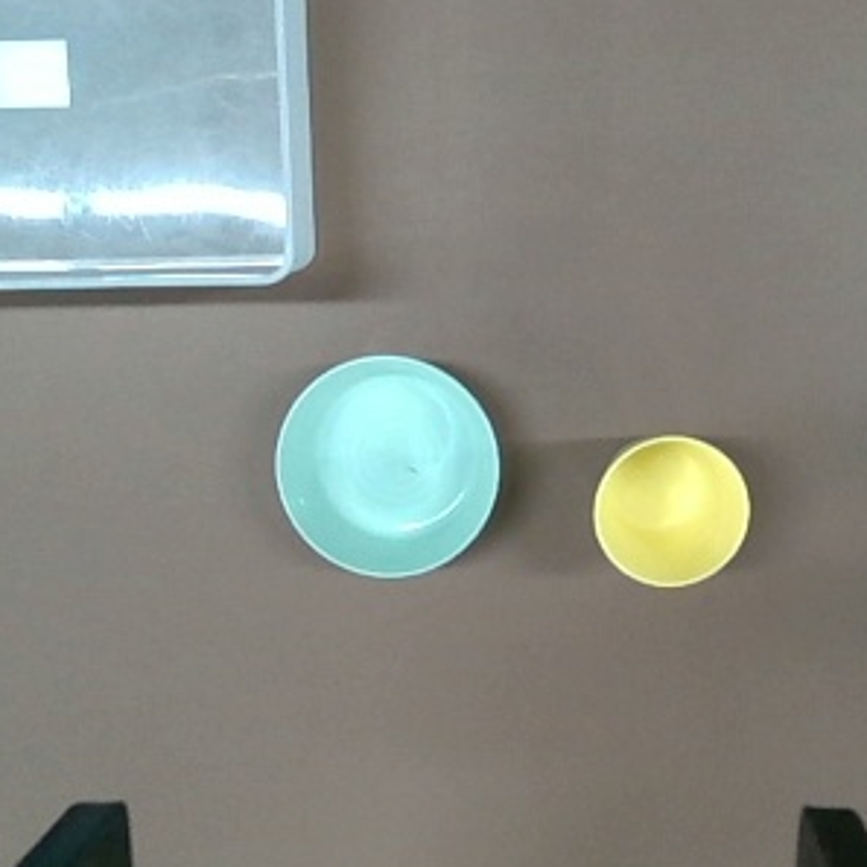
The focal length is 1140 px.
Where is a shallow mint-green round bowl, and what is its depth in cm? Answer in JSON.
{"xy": [386, 468], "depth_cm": 64.4}
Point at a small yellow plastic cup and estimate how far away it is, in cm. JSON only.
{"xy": [672, 506], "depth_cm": 61.1}
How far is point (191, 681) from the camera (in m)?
0.662
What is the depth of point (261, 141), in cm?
62.2
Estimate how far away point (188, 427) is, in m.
0.643
